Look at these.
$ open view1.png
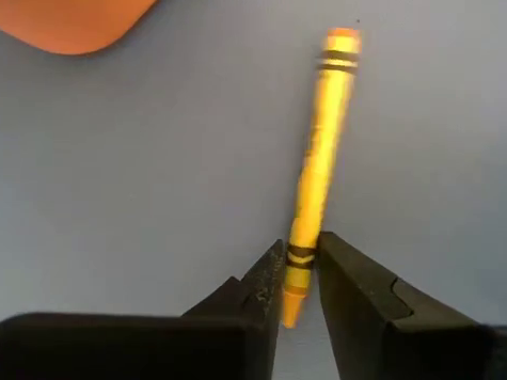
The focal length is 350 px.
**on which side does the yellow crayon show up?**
right

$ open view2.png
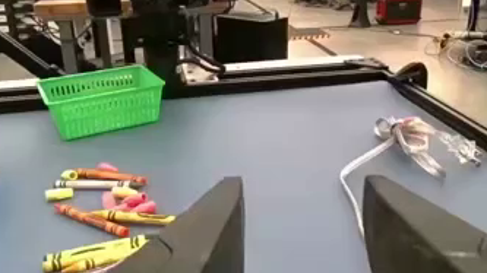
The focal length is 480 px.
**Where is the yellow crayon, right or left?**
left

